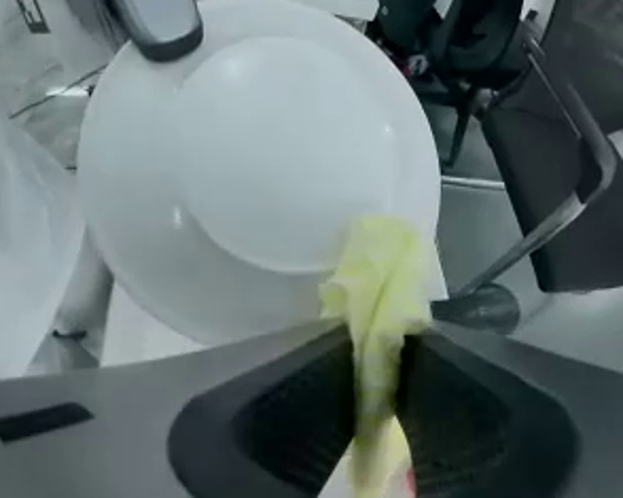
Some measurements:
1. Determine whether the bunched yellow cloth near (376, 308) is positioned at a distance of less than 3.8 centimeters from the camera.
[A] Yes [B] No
[B]
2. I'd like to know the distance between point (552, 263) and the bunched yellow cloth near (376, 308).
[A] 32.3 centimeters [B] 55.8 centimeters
[B]
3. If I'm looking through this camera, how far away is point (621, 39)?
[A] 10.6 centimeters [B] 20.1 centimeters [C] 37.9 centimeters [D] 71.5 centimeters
[C]
